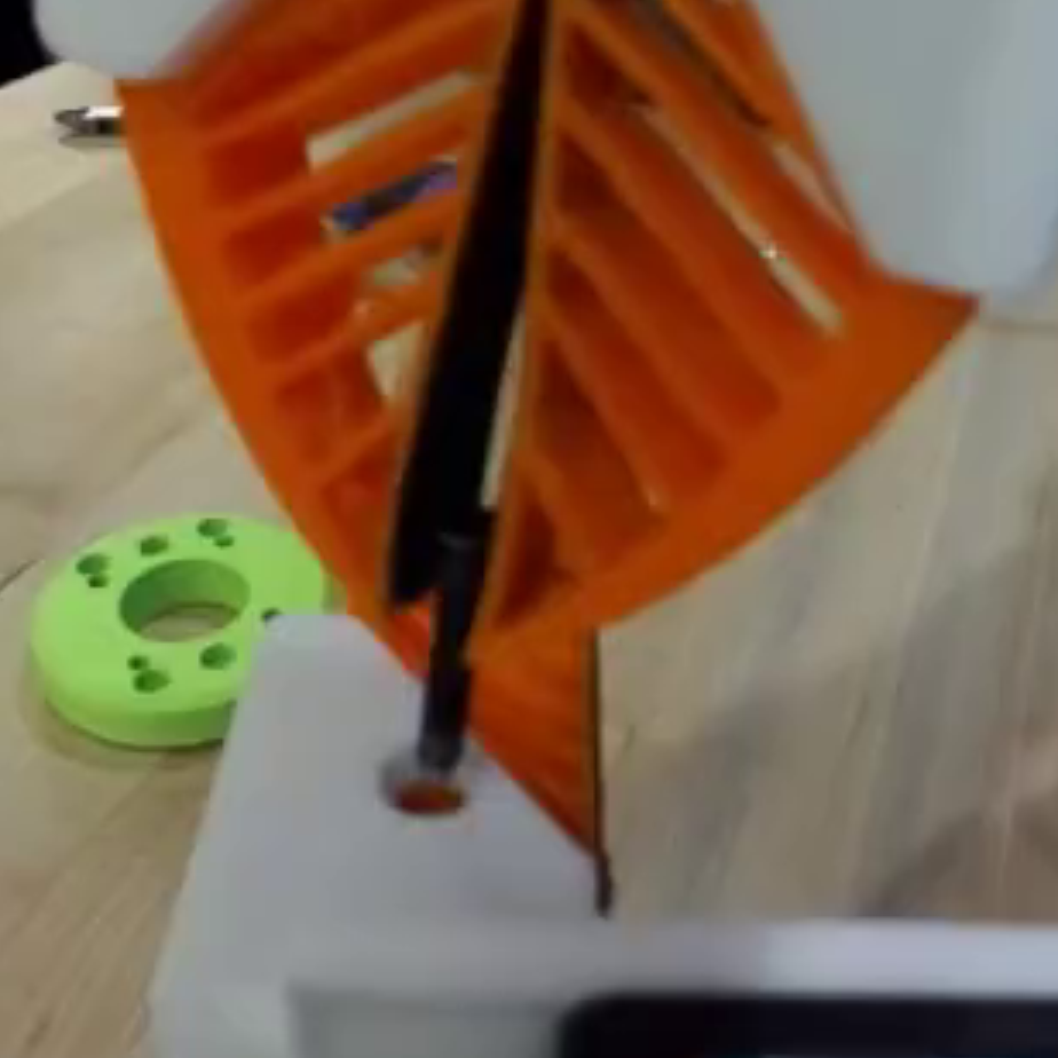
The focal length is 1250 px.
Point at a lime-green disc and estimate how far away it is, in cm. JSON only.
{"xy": [156, 613], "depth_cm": 39.6}
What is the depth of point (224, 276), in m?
0.137
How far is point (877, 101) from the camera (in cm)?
10.4
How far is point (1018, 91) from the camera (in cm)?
10.0
